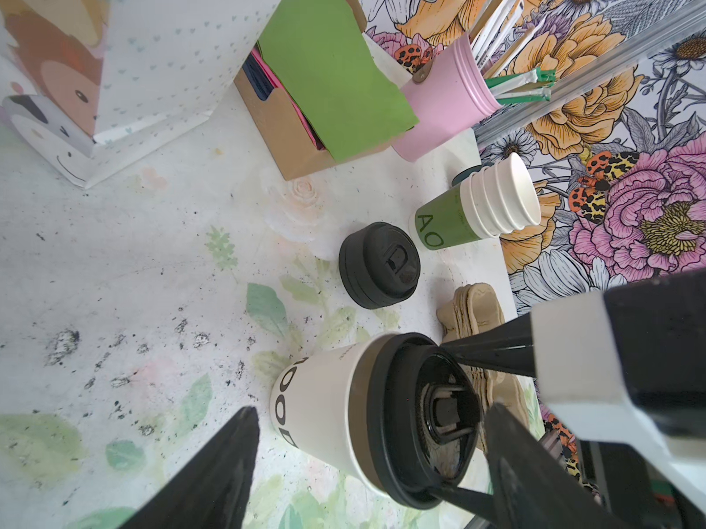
Left or right of the claw is the round black plastic sip lid @ (x=424, y=412)? Use a full sentence. To center on the round black plastic sip lid @ (x=424, y=412), the arm must translate right.
What is the forward (approach-axis) distance from the jaw tips to the small pale paper cup @ (x=317, y=403)? [centimetres] Use a full sentence. Projected onto the approach axis, the distance from the fingertips to the small pale paper cup @ (x=317, y=403) comes to 7 cm.
Approach-axis distance from fingertips to the round black plastic sip lid @ (x=424, y=412), please. [centimetres] Use a full sentence. In the gripper's forward direction, the gap from the tips to the round black plastic sip lid @ (x=424, y=412) measures 5 cm.
Looking at the gripper, is the small pale paper cup @ (x=317, y=403) off to its left or its right? Use a full sentence. In this image, the small pale paper cup @ (x=317, y=403) sits on the gripper's left.
